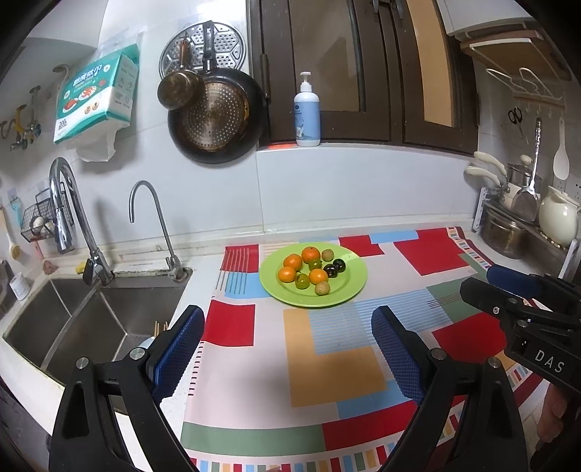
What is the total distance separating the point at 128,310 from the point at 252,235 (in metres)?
0.427

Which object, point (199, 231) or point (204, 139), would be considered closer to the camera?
point (204, 139)

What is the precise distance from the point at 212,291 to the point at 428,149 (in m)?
0.687

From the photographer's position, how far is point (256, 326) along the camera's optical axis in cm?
34.6

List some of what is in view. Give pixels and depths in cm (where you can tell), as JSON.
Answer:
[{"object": "white jug", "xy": [557, 218]}, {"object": "green plate", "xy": [349, 291], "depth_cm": 38.4}, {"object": "pump bottle", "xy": [307, 113], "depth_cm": 43.2}, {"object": "steel sink", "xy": [84, 320]}]

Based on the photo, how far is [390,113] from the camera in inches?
19.15

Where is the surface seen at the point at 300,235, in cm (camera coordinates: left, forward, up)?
(-3.1, 55.6, 2.6)

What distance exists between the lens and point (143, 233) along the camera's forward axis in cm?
53.4

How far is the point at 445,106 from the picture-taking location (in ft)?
1.542

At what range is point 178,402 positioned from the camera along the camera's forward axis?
215mm

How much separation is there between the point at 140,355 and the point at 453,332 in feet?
1.344

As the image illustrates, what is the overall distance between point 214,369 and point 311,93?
55.8 cm

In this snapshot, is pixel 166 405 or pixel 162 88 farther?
pixel 162 88

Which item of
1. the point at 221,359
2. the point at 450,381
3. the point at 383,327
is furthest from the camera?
the point at 221,359

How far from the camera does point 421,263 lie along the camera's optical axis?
1.509ft

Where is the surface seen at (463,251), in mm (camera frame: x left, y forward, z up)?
(-495, 485, -14)

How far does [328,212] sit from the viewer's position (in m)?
0.549

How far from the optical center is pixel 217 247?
0.554 metres
